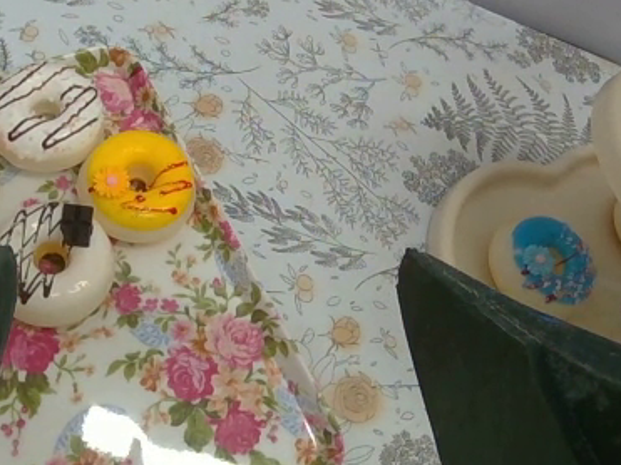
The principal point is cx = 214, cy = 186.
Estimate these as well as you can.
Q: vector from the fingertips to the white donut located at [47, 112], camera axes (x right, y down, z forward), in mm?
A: (-95, -61, 231)
